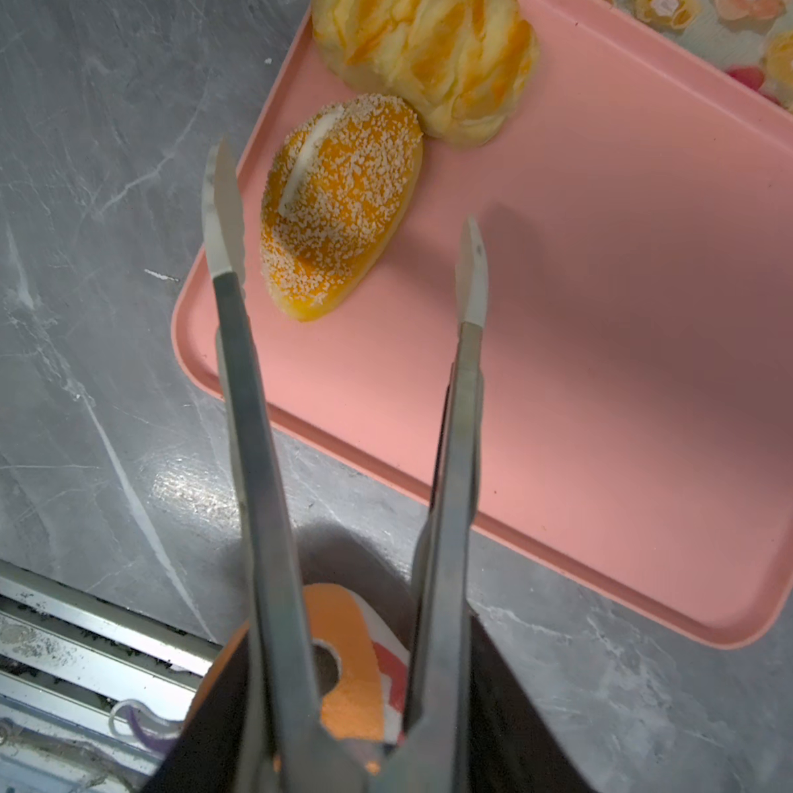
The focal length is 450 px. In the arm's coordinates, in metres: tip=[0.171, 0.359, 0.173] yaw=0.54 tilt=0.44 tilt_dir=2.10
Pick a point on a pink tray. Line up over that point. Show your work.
Pink tray: at (714, 268)
Going straight down, the gripper lands at: (356, 473)
Error right in the picture ≈ 0.206 m
Error up in the picture ≈ 0.107 m
Picture right, in the arm's axes = (cos(yaw), sin(yaw)) = (cos(0.54), sin(0.54)) = (0.858, 0.514)
Picture up, in the arm's axes = (-sin(yaw), cos(yaw)) = (-0.514, 0.858)
Move = error right × picture right + error up × picture up = 0.206 × (0.858, 0.514) + 0.107 × (-0.514, 0.858) = (0.122, 0.198) m
Goal = tip + move = (0.171, 0.359) + (0.122, 0.198) = (0.293, 0.557) m
Distance to move = √(0.122² + 0.198²) = 0.233 m
Lined up before the move (within 0.02 m)? 0.233 ≥ 0.02, so no
